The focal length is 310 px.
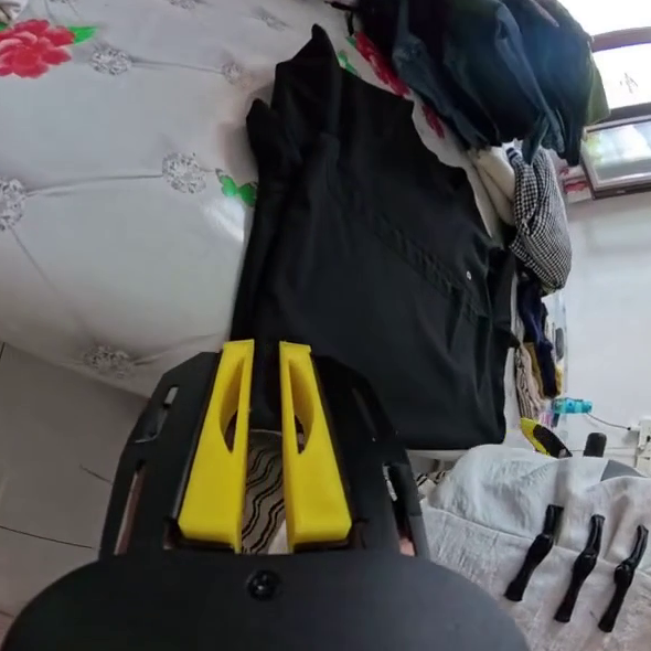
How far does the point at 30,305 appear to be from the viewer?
0.533 feet

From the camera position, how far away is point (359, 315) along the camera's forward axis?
15.41 inches

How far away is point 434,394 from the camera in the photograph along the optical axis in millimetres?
509

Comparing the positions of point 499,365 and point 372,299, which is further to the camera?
point 499,365

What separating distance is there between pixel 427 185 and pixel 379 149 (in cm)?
15.3

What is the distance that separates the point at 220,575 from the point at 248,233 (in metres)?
0.285

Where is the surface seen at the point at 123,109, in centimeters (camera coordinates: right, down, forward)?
(-17.4, -20.4, 20.4)

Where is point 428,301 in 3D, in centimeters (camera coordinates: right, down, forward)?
(17.6, -4.1, 52.0)

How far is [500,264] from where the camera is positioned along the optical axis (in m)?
0.757

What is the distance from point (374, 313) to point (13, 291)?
1.285ft

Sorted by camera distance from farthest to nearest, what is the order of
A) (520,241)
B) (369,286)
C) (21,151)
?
(520,241) > (369,286) > (21,151)

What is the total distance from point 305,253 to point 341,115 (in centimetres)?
25.5

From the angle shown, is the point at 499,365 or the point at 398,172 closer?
the point at 398,172

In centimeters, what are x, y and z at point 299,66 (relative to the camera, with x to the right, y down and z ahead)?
(-2.1, -38.1, 36.8)

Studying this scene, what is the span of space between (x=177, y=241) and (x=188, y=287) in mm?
41

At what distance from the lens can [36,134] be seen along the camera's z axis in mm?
149

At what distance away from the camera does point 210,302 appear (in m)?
0.252

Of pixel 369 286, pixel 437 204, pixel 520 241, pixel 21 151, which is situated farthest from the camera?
pixel 520 241

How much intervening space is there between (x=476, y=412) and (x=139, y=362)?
62.1cm

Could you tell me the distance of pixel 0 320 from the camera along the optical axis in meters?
0.155

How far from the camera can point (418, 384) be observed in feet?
1.573

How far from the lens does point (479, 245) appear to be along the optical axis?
708 mm

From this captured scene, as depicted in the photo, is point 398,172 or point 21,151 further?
point 398,172
